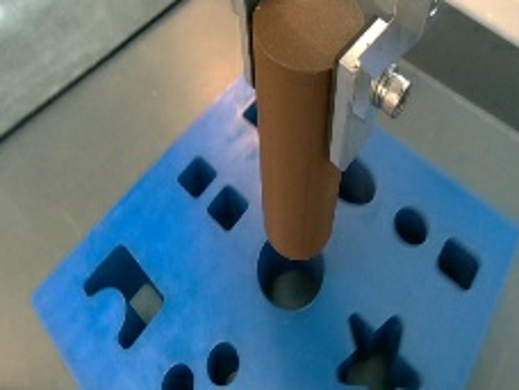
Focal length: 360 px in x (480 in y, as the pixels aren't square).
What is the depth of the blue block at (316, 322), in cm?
21.8
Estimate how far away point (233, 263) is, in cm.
22.9
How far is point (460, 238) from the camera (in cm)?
23.0
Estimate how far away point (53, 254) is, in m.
0.294
